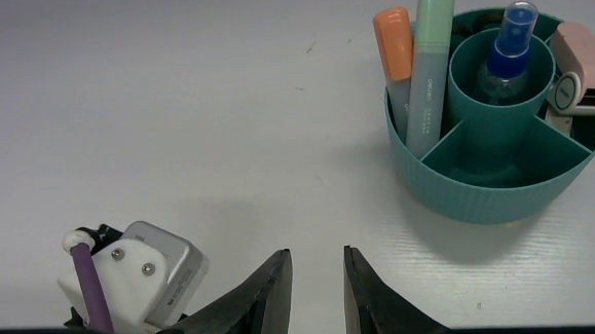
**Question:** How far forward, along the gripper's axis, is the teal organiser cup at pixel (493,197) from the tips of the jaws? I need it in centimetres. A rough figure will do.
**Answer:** 9 cm

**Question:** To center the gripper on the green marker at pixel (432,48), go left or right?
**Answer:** Right

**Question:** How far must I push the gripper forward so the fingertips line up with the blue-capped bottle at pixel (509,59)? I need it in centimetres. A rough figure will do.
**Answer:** 13 cm

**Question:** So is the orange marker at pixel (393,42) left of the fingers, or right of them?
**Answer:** Right

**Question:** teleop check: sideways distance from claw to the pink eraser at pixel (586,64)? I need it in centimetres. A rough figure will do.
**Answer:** Right 16 cm

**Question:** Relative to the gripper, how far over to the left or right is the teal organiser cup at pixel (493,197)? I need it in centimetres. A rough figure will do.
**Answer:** Right 11 cm

